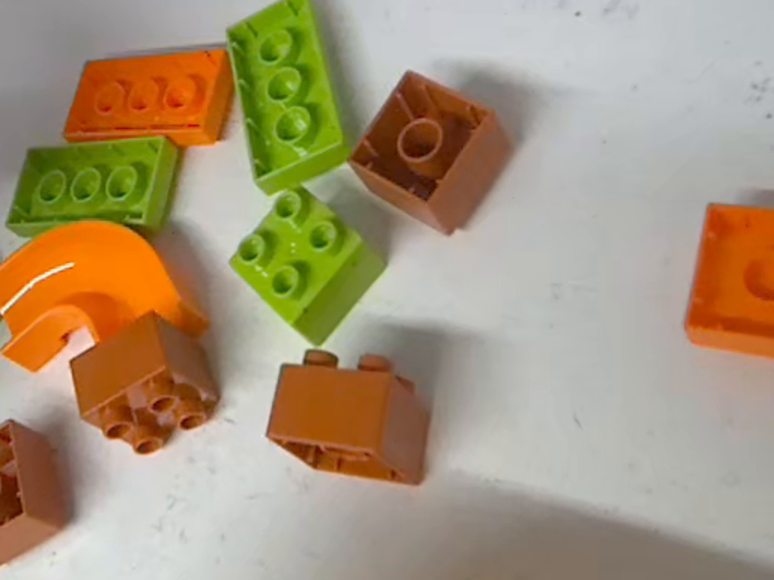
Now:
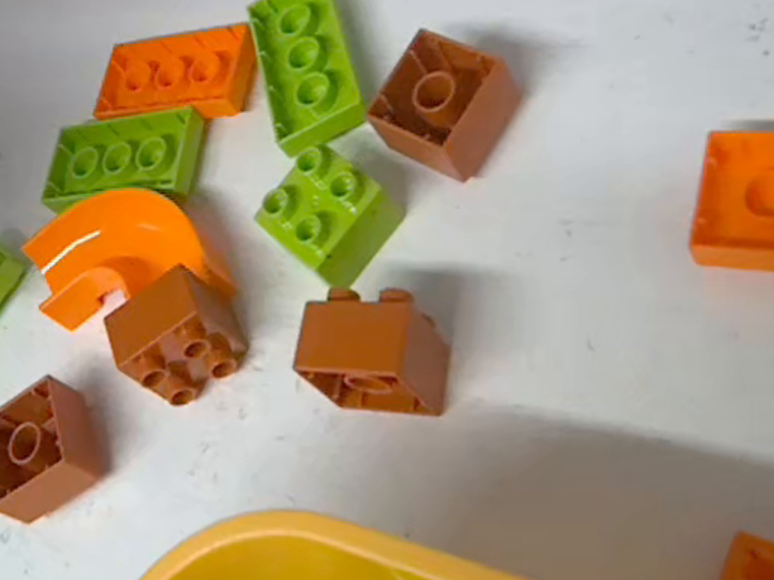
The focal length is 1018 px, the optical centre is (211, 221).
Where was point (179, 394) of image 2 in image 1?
[146, 443]
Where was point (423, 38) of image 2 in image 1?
[409, 81]
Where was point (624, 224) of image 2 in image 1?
[615, 292]
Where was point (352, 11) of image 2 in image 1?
[334, 39]
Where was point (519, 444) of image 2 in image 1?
[500, 523]
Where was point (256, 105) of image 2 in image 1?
[232, 136]
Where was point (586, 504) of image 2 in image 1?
out of view
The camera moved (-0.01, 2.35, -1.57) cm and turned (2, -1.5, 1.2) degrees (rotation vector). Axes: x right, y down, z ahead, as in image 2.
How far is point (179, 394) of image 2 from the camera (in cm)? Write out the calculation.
In image 1: (146, 443)
Lens distortion: small, but non-square pixels can throw off triangulation
Depth by eye ≈ 32.6 cm
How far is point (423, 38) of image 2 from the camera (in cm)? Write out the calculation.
In image 1: (409, 81)
Lens distortion: small, but non-square pixels can throw off triangulation
Depth by eye ≈ 31.1 cm
